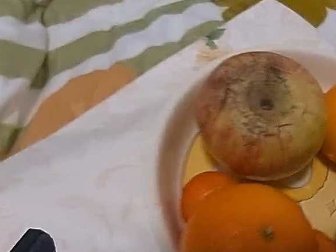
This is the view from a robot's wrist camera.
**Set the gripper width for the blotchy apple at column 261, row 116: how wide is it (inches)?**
roughly 2.7 inches

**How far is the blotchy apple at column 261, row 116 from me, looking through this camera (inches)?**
roughly 6.8 inches

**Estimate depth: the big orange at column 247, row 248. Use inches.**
roughly 4.9 inches

